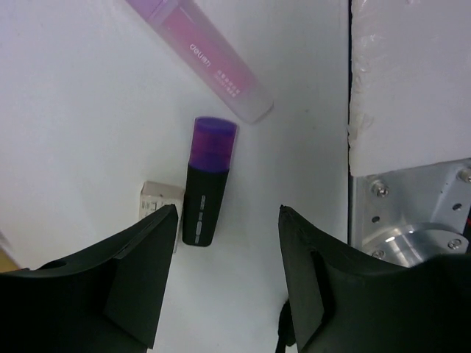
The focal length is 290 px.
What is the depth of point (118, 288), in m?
0.078
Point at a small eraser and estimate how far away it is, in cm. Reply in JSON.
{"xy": [157, 195], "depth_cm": 20.1}
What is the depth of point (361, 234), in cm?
23.3
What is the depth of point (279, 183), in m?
0.212
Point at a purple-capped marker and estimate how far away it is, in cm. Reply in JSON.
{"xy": [215, 132], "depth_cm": 17.7}
